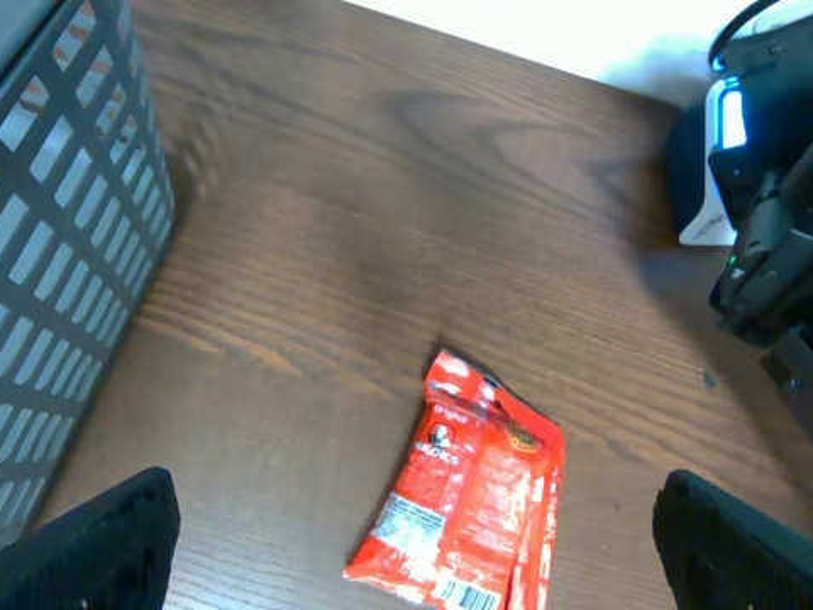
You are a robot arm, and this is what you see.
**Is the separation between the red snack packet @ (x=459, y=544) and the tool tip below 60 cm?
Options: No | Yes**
Yes

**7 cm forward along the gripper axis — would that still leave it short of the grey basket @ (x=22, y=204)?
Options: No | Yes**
Yes

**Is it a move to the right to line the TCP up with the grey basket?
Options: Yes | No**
No

